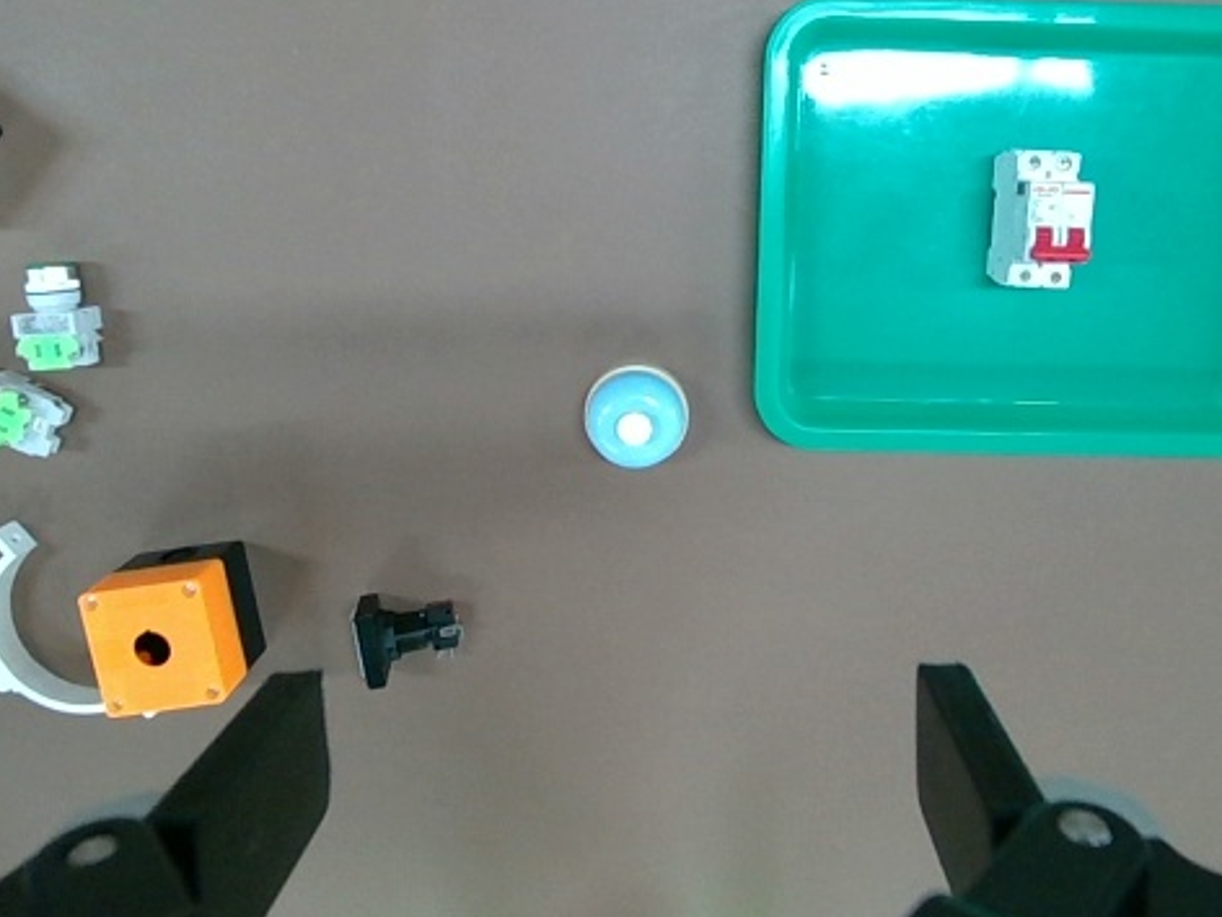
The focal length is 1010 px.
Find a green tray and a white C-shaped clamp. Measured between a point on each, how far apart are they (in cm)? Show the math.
Green tray: at (1194, 110), depth ≈ 60.4 cm
White C-shaped clamp: at (16, 672), depth ≈ 63.3 cm
Gap across the image ≈ 81.5 cm
Depth gap = 63.3 - 60.4 = 2.9 cm
Total distance = √(gap across the image² + depth gap²) = √(81.5² + 2.9²) = 81.6 cm
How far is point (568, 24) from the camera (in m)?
0.593
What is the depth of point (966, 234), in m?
0.614
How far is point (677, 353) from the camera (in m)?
0.624
